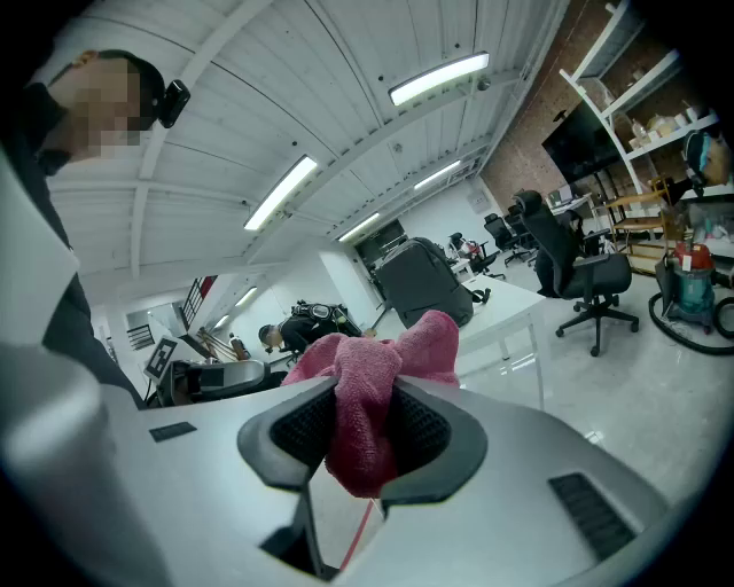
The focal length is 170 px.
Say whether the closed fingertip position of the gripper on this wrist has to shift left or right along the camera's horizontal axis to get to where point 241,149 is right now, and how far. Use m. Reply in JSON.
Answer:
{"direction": "left", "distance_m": 1.258}

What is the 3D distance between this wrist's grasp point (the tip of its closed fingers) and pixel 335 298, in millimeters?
4104

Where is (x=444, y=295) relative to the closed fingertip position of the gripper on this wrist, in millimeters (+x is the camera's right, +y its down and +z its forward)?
(322, -37, 538)

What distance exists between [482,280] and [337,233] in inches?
164.09

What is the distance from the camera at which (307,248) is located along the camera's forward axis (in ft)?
13.534

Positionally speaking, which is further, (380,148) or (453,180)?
(453,180)

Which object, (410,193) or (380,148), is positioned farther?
(410,193)

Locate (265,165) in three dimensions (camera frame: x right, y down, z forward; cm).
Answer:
(-118.3, -151.2, 165.7)

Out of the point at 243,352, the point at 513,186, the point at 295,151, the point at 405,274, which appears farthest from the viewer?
the point at 243,352

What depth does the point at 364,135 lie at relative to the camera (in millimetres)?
1947

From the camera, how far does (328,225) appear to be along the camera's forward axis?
13.853 feet

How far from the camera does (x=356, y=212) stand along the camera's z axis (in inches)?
171.82

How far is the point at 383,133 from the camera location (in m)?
1.900

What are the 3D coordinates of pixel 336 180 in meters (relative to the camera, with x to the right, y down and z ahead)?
(-0.470, -1.909, 2.686)

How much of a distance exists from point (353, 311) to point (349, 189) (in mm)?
2755

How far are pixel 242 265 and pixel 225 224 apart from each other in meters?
1.231

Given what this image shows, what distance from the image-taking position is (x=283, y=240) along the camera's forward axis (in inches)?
143.96

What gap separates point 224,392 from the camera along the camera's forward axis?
0.132 metres

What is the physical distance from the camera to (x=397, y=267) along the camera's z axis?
0.712 metres

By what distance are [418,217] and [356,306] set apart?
3218mm

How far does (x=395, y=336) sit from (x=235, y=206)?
348.8 centimetres

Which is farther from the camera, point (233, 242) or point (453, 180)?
point (453, 180)

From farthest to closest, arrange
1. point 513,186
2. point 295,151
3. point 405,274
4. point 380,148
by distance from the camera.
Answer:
point 513,186 → point 380,148 → point 295,151 → point 405,274

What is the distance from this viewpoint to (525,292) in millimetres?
558

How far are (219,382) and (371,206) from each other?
4.672 metres

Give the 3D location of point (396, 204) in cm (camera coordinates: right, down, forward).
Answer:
(90.4, -242.1, 452.3)

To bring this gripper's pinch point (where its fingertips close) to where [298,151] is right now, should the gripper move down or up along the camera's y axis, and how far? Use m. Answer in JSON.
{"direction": "up", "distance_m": 1.774}
